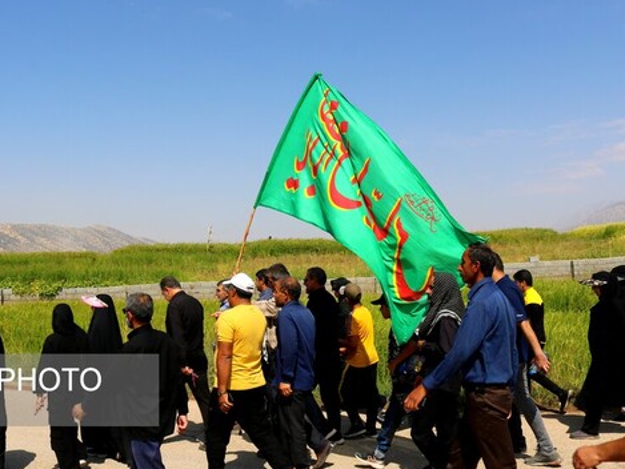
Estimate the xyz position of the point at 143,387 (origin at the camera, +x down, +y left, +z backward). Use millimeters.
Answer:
(1112, 1234, -4865)

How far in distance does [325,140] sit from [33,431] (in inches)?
190

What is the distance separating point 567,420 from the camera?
7.96 meters

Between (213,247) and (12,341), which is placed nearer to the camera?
(12,341)

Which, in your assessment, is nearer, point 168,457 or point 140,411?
point 140,411

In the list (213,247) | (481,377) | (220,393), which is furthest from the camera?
(213,247)

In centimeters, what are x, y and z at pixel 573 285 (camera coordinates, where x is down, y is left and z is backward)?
(129, -658, -1719)

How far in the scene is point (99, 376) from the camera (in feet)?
21.7

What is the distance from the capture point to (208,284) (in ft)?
68.5

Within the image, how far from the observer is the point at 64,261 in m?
32.7

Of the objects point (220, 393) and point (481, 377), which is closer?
point (481, 377)

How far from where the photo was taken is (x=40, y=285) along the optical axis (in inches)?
893

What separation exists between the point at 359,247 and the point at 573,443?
303cm

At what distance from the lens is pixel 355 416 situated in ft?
24.4

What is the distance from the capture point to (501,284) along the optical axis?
5680 millimetres

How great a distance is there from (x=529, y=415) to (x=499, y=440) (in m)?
1.86

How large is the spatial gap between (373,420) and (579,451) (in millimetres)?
4639

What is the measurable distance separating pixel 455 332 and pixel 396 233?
136 cm

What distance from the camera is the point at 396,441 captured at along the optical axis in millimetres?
7203

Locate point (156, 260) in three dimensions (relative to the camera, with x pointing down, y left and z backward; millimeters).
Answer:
(1291, 7746, -33096)

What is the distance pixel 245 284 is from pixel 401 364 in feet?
5.48

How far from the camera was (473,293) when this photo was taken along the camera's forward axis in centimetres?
447

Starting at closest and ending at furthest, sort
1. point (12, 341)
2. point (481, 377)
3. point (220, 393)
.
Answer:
point (481, 377)
point (220, 393)
point (12, 341)
